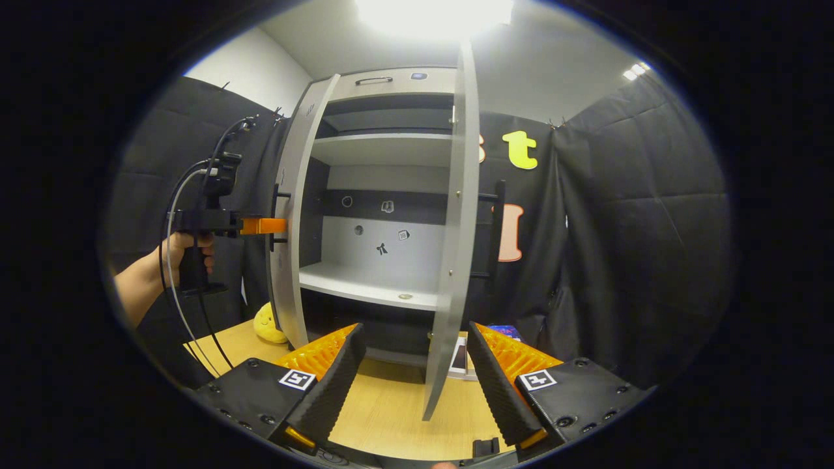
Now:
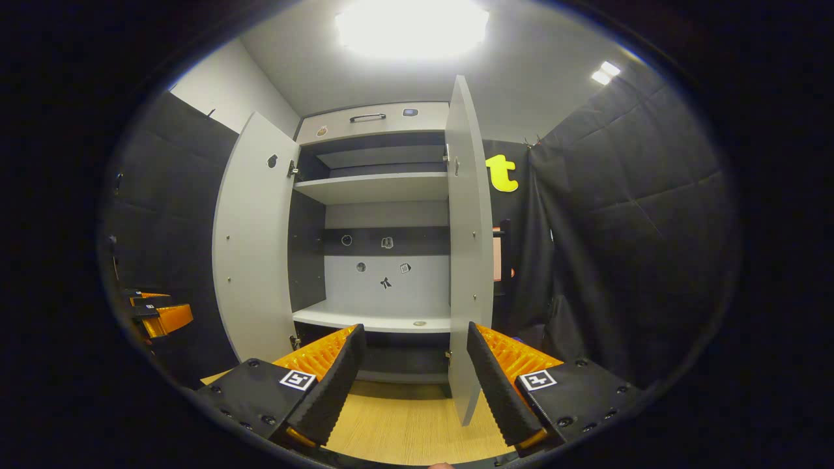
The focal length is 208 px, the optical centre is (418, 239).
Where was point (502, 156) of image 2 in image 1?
[523, 132]
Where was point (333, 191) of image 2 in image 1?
[338, 150]
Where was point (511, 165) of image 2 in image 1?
[531, 143]
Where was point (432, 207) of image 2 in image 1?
[435, 173]
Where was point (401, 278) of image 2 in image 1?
[397, 245]
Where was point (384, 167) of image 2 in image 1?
[394, 130]
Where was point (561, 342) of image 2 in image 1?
[559, 335]
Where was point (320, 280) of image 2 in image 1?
[316, 241]
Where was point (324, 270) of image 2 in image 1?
[321, 231]
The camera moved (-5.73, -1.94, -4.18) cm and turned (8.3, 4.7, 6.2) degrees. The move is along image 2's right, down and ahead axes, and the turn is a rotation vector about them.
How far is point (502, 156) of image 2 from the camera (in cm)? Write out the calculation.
In image 1: (523, 132)
Lens distortion: too large to triangulate
Depth ≈ 89.4 cm
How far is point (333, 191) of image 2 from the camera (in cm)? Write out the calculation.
In image 1: (338, 150)
Lens distortion: too large to triangulate
Depth ≈ 57.6 cm
